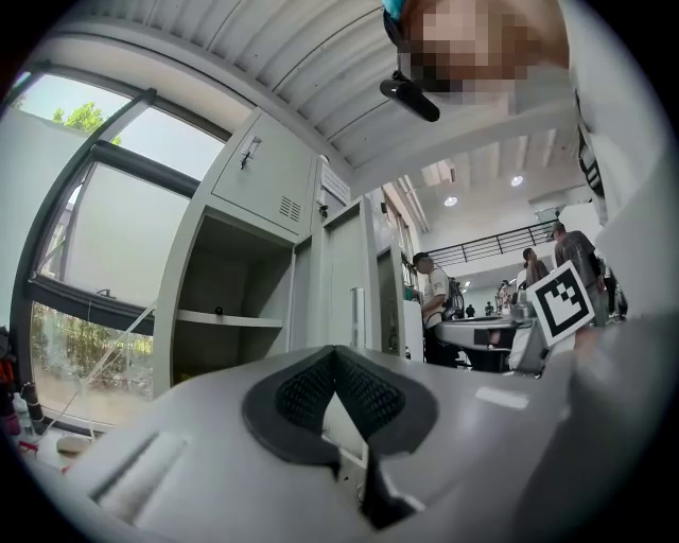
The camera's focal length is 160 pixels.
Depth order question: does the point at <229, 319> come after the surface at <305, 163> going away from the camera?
No

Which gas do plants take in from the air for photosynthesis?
Plants take in carbon dioxide for photosynthesis.

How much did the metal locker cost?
I can't tell what the locker cost from a photo.

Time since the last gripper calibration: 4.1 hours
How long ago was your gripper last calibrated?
My gripper was last calibrated 4.1 hours ago.

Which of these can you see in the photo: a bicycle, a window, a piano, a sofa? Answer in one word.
Window

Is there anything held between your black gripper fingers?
No, there is nothing between my gripper fingers.

